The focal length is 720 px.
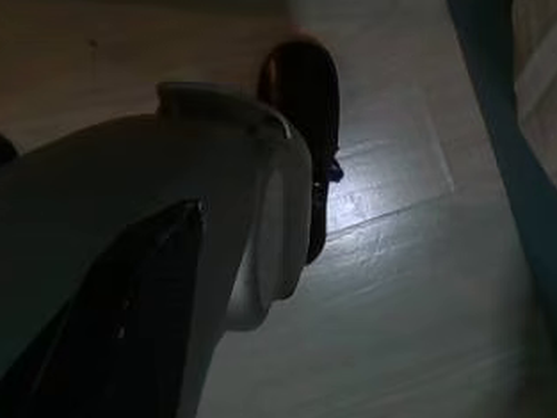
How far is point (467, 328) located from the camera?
68.6 centimetres

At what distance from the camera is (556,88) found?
0.353m

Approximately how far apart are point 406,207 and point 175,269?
570 millimetres

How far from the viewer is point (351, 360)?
0.698 meters

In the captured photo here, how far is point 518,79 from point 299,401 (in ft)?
1.395

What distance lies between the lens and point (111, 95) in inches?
25.42

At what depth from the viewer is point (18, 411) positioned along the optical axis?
0.074 meters

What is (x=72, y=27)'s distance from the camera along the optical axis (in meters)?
0.633

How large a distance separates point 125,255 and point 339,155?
56.5 centimetres

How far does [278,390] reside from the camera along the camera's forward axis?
0.707 m

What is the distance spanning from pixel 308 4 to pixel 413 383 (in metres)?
0.373

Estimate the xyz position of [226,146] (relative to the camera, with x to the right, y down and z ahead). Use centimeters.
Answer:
(-1.6, -2.1, 23.9)

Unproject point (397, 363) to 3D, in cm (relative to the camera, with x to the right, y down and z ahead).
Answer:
(11.8, 14.7, 69.7)

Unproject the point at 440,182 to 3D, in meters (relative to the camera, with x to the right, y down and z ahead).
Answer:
(0.151, -0.025, 0.647)

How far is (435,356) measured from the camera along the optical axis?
2.280 feet

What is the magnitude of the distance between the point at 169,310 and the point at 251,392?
63.0 cm

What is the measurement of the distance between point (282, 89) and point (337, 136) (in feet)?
0.236

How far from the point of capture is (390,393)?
27.81 inches
